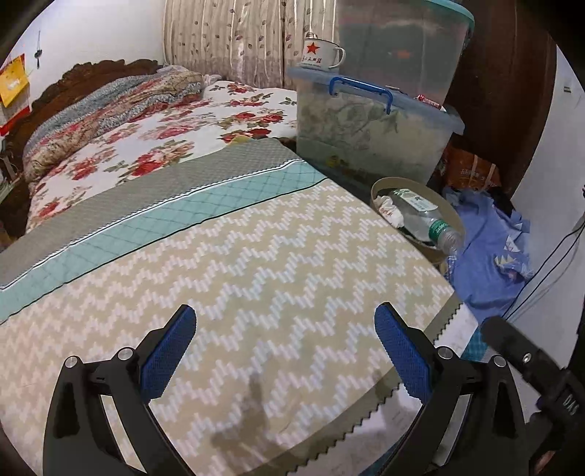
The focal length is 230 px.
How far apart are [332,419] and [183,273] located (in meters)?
0.212

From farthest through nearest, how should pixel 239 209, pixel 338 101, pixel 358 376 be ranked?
pixel 338 101 > pixel 239 209 > pixel 358 376

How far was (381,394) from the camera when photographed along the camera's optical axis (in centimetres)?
16.0

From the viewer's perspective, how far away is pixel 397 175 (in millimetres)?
489

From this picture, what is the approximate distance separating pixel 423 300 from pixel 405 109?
0.388 metres

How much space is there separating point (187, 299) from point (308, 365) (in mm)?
135

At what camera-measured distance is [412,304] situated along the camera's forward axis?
227 millimetres

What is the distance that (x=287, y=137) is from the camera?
69.6cm

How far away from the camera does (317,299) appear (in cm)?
22.7

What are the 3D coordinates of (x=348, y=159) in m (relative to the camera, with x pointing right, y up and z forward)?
(0.163, 0.229, 0.548)

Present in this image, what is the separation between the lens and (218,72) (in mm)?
1268

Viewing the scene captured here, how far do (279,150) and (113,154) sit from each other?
716 millimetres

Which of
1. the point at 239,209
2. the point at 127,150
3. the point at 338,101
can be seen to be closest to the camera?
the point at 239,209

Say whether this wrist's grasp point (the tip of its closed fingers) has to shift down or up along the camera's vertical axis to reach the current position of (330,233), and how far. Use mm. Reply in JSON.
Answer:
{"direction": "up", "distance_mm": 53}

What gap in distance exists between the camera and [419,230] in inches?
13.62

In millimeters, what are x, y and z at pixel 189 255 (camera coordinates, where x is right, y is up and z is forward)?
(-116, -11, 252)

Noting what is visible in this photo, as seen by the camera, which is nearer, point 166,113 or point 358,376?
point 358,376

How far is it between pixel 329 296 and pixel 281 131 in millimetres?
684

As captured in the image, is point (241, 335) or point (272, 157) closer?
point (241, 335)

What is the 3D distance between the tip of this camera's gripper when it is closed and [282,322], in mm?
84

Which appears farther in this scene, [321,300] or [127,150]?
[127,150]

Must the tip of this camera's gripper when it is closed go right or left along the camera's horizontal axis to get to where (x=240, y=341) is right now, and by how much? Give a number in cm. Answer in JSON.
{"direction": "left", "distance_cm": 4.2}

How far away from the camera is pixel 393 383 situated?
167mm

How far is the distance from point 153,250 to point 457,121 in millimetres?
597

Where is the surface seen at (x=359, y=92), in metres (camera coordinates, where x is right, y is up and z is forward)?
(0.158, 0.336, 0.388)

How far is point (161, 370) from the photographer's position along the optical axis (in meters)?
0.069

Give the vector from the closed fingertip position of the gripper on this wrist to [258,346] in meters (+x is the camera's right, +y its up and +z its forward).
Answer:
(-0.025, -0.055, 0.057)
